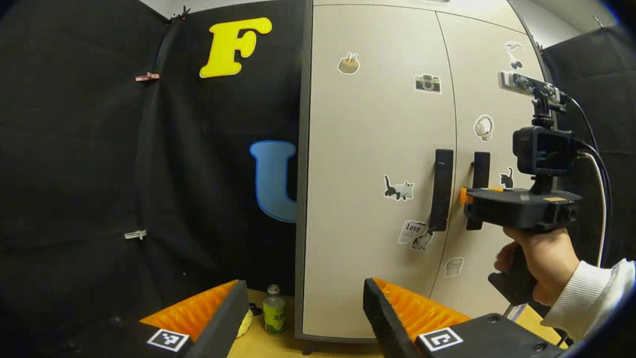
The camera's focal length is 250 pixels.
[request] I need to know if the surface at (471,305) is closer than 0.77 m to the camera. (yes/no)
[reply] yes
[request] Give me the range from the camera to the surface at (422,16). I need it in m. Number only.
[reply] 0.353
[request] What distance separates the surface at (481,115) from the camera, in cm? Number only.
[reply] 35.4
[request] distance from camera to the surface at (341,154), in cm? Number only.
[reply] 39.9
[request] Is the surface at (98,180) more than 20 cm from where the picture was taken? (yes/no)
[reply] yes
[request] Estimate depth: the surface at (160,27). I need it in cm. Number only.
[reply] 70.8
